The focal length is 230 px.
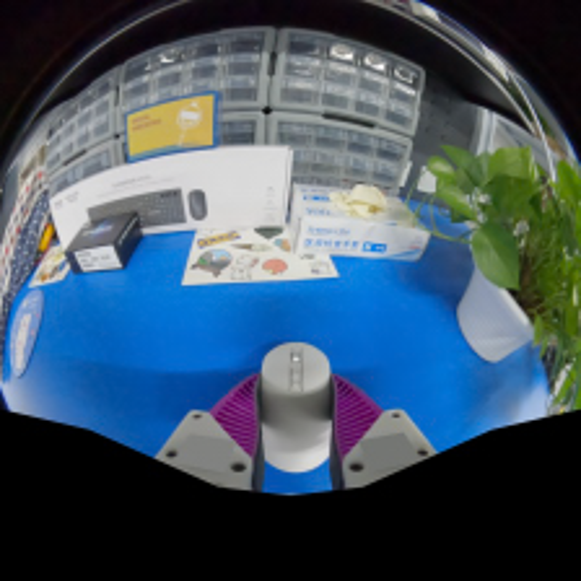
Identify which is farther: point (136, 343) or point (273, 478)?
point (136, 343)

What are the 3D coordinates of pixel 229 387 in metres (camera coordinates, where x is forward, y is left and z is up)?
(0.189, 0.056, -0.090)

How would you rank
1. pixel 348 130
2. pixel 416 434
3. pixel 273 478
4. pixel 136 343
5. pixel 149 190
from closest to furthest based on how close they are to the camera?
1. pixel 416 434
2. pixel 273 478
3. pixel 136 343
4. pixel 149 190
5. pixel 348 130

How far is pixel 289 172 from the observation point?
307mm

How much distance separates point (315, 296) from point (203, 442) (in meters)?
0.221

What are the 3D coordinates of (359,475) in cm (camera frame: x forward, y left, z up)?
(5.6, -2.4, -6.5)

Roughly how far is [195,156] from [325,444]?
0.368 m

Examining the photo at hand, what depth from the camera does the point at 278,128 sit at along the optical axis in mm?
303

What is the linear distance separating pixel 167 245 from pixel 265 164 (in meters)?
0.200

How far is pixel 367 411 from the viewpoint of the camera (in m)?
0.103

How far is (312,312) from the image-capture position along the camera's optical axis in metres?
0.260

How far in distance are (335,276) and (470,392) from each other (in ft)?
0.815

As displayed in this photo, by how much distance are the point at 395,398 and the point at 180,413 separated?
20.7cm

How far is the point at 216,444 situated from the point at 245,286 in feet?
0.714

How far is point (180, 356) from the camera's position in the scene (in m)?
0.204

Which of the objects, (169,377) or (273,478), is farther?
(169,377)

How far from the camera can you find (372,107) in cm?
28.0

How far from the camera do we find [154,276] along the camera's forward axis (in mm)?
277

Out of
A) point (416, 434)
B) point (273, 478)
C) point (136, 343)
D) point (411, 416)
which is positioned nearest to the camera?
point (416, 434)

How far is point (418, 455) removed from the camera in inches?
2.31

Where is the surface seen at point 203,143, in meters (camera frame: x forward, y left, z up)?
(0.253, 0.123, 0.205)

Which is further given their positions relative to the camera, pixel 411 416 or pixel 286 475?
pixel 411 416

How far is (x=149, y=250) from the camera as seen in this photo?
315 mm
